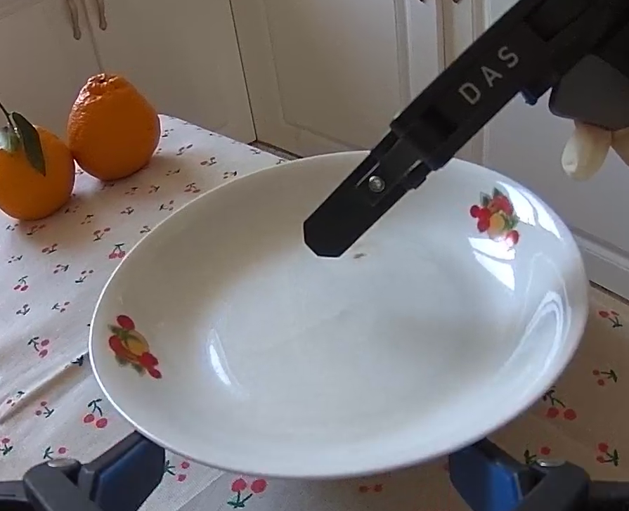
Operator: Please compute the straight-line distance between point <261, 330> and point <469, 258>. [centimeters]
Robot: 8.7 centimeters
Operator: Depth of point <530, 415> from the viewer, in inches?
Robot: 8.1 inches
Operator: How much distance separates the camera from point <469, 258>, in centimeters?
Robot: 20.2 centimeters
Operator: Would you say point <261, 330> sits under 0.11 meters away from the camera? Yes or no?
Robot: no
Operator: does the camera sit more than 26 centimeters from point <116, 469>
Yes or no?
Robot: no
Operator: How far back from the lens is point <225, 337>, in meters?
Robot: 0.199 meters
